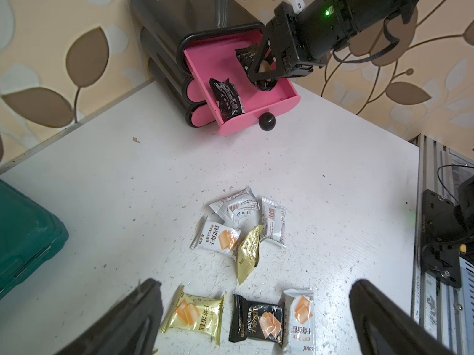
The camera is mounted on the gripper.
What's the along-axis gap between the gripper tips and the yellow packet at (194, 313)? Reply in plain English. The remaining forward travel before the fingers are even with the yellow packet at (194, 313) is 98 mm.
Does reaching the yellow packet at (194, 313) mean moving the hand left or right? Reply in plain English. The lateral correction needed for the yellow packet at (194, 313) is to the left.
Where does the yellow packet at (194, 313) lie vertically with respect to the gripper's line of approach, according to the wrist camera? Reply in plain English. For the arm to point straight at the yellow packet at (194, 313), its up/down shift in the gripper's own frame is 187 mm down.
